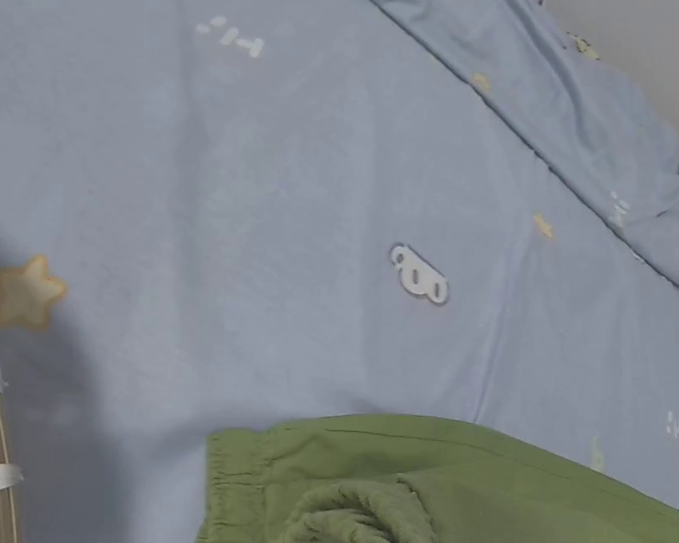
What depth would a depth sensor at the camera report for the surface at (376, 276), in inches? Approximately 11.1 inches.
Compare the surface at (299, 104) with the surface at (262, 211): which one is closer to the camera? The surface at (262, 211).
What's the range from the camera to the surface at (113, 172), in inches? Approximately 9.2 inches.
